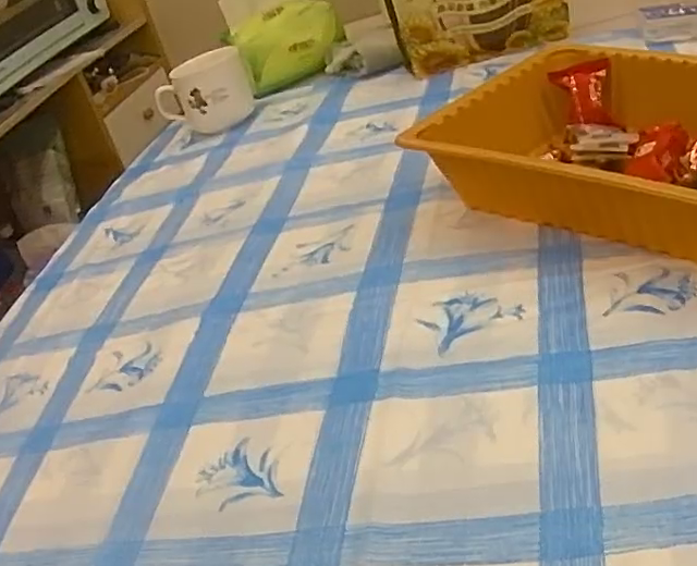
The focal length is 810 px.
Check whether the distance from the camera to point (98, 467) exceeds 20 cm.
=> yes
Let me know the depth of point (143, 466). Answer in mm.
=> 472 mm
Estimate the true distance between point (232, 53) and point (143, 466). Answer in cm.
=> 60.3 cm
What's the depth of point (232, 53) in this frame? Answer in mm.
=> 940 mm
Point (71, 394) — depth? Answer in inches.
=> 22.5 in
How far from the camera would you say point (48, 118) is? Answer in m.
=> 1.538 m
